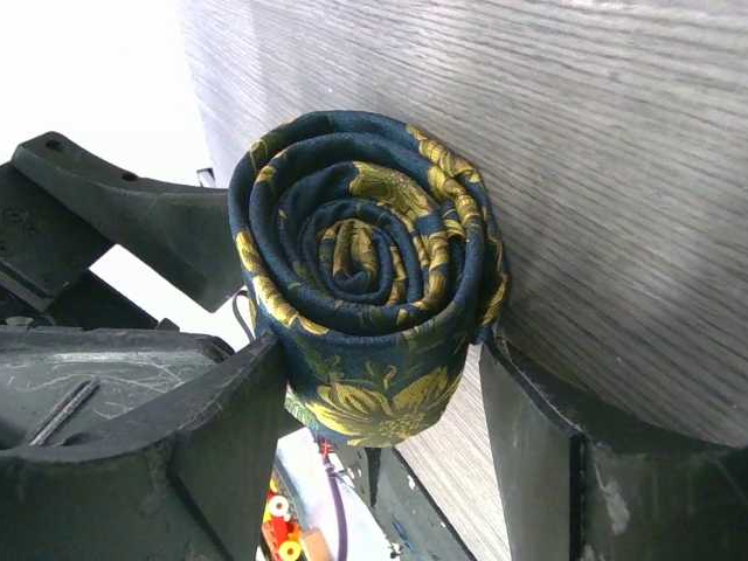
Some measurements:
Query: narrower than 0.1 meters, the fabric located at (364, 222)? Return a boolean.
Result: True
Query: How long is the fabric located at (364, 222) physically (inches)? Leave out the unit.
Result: 3.8
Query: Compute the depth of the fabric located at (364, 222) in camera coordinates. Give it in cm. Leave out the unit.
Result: 14.2
